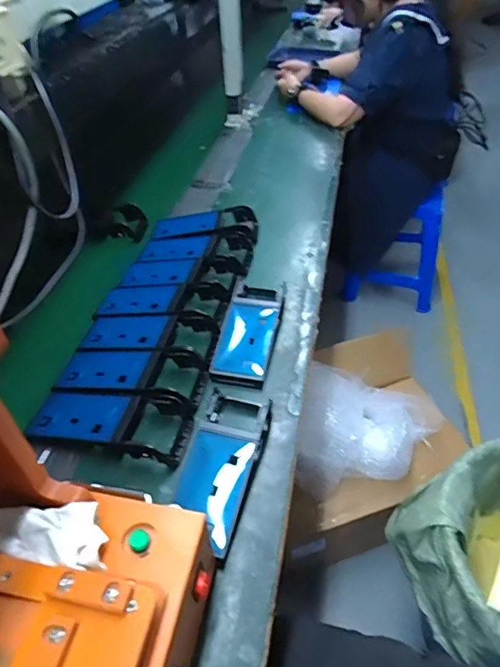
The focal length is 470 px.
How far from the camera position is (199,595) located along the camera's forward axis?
0.415 m

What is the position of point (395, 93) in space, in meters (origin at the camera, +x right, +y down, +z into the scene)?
(0.448, -0.736, 1.448)

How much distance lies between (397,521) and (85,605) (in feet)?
2.247

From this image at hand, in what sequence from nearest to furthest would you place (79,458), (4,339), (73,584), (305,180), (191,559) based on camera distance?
(4,339)
(73,584)
(191,559)
(79,458)
(305,180)

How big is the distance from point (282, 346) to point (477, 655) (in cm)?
56.2

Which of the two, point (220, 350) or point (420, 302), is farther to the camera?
point (420, 302)

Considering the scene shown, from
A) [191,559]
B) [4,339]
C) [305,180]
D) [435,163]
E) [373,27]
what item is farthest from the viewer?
[435,163]

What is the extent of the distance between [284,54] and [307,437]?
161.1cm

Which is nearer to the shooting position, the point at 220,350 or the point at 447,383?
the point at 220,350

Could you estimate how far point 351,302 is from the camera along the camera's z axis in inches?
76.28

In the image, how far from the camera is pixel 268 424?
61.9 centimetres

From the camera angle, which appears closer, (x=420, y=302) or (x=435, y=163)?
(x=435, y=163)

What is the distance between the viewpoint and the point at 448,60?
135.0cm

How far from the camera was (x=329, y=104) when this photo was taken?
1.334 m

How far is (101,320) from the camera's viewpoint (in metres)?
0.765

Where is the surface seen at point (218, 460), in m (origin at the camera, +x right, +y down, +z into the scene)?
(-0.037, 0.149, 0.555)

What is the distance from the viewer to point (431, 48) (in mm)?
1302

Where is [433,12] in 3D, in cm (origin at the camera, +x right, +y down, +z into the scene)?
(49.9, -87.1, 128.0)

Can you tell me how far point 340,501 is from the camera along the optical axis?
40.54 inches

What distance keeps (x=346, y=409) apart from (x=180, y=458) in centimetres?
57.3

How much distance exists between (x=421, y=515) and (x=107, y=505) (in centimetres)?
62.3

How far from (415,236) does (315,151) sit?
784mm

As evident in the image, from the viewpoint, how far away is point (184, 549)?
0.390 meters
